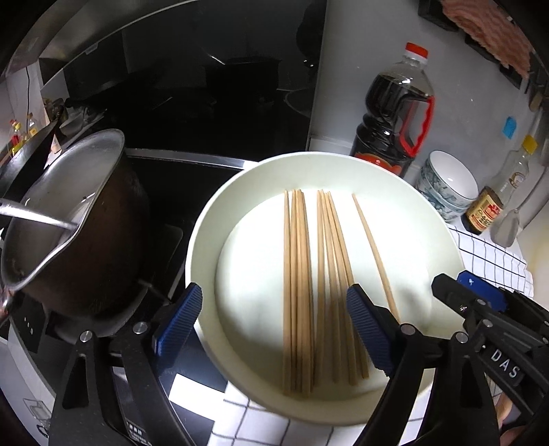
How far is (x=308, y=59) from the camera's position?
0.195 metres

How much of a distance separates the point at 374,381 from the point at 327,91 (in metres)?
0.410

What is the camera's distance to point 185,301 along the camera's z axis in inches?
3.49

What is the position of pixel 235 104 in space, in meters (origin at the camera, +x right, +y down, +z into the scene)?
(-0.058, -0.185, 0.268)

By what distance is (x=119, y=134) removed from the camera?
0.143m

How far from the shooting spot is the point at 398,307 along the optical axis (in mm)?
197

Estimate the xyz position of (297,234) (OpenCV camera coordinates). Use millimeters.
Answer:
(27, 6, 244)

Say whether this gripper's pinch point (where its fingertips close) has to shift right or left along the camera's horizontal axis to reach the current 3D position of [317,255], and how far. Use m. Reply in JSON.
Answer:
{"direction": "right", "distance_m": 0.048}

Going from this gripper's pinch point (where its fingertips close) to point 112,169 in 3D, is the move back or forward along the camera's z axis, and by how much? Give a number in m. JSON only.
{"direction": "back", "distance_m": 0.018}

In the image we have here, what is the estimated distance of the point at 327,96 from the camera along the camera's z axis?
0.302 m

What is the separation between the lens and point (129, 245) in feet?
0.482

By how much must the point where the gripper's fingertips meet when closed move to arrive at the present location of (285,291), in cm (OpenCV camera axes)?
(1.1, 2.6, 7.1)

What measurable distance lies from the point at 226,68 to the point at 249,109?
2.92 inches

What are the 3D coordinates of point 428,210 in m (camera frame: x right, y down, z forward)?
(0.196, -0.024, 0.218)

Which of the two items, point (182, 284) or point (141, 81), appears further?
point (141, 81)

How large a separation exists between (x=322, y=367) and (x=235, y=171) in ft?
1.021

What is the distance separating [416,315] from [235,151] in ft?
1.181

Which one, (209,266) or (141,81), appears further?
(141,81)

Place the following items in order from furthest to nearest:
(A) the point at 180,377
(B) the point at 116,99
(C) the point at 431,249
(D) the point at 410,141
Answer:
1. (B) the point at 116,99
2. (D) the point at 410,141
3. (C) the point at 431,249
4. (A) the point at 180,377

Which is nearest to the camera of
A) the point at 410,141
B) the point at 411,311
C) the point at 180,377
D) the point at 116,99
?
the point at 180,377

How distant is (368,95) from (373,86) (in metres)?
0.016

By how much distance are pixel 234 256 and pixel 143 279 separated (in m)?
0.100

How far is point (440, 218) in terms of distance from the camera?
0.665 ft

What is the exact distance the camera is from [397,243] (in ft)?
0.809

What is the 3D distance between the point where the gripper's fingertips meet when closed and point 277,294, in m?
0.079

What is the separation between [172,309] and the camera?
0.269 feet

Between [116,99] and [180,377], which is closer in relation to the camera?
[180,377]
